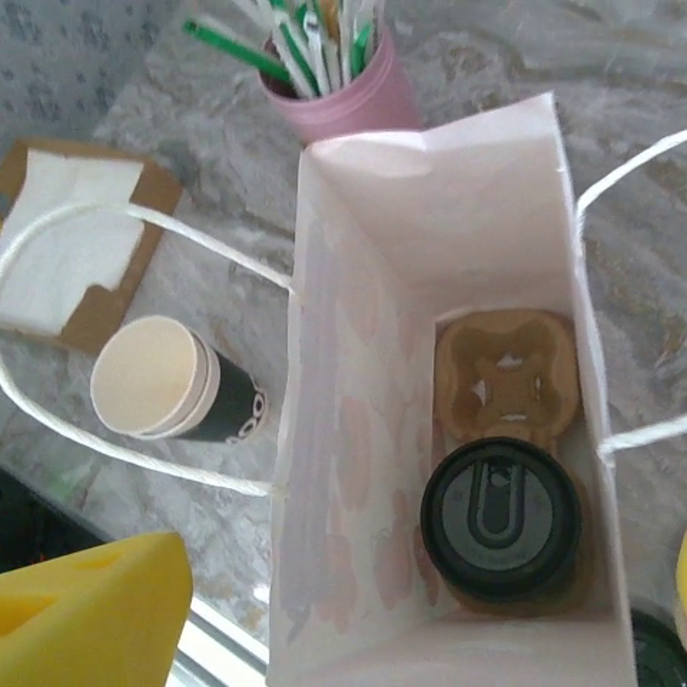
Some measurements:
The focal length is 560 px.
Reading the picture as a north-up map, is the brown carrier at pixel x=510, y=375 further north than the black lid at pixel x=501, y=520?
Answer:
yes
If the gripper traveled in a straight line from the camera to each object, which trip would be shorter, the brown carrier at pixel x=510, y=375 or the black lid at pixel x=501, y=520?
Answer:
the black lid
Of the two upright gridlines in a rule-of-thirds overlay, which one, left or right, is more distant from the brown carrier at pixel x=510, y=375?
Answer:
left
